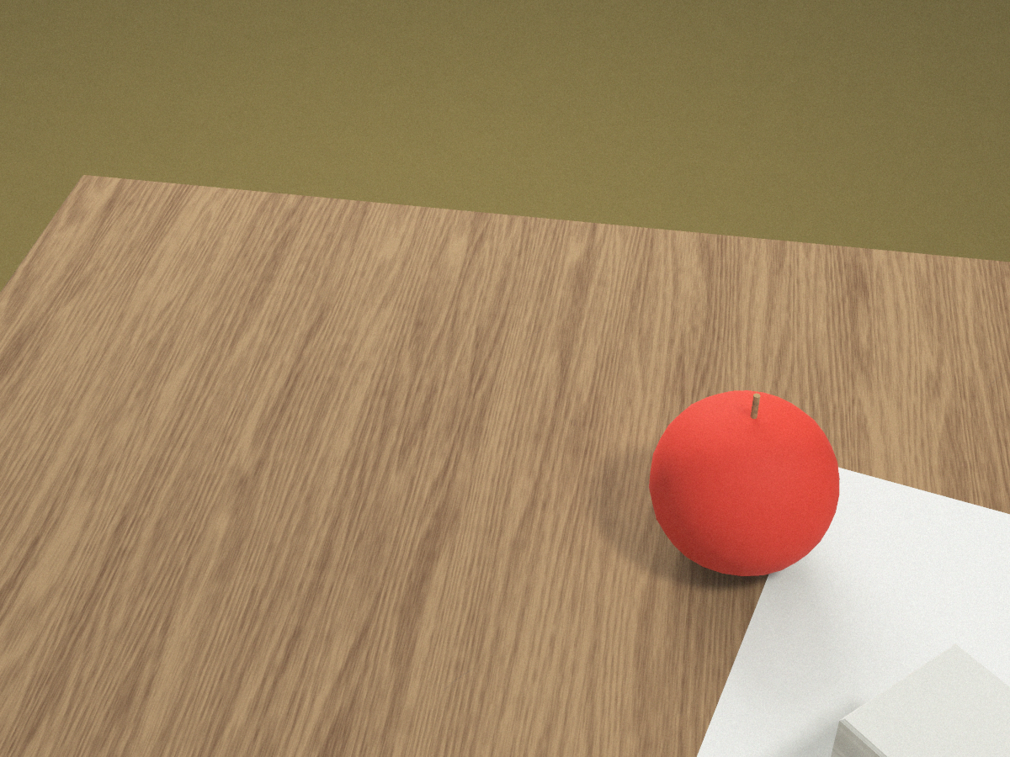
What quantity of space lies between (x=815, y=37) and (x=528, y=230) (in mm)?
1743

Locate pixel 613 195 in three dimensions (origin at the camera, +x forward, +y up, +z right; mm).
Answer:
(2025, 242, 144)

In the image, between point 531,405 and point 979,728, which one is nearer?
point 979,728

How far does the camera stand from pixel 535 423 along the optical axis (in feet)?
2.183

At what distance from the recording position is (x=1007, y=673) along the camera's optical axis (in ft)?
1.834

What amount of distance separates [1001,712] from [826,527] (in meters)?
0.113

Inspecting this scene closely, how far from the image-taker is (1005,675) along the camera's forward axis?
558mm

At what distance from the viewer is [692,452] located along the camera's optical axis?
0.564 metres

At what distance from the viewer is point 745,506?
55.3cm

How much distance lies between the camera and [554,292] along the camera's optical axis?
0.742m

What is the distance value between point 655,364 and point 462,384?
3.51 inches

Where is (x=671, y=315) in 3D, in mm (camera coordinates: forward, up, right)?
(728, 30, 79)

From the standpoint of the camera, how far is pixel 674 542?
1.906 feet

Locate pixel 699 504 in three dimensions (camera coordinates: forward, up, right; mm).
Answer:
(559, -46, 71)

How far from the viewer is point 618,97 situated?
7.330ft

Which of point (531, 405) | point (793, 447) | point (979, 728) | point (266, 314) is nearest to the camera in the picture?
point (979, 728)

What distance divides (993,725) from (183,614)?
0.291 meters

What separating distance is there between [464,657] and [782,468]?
0.135m

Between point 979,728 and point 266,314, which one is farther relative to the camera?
point 266,314

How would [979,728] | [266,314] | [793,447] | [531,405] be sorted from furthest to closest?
[266,314], [531,405], [793,447], [979,728]

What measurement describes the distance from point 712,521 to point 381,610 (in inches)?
5.08

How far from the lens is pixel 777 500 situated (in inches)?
21.77
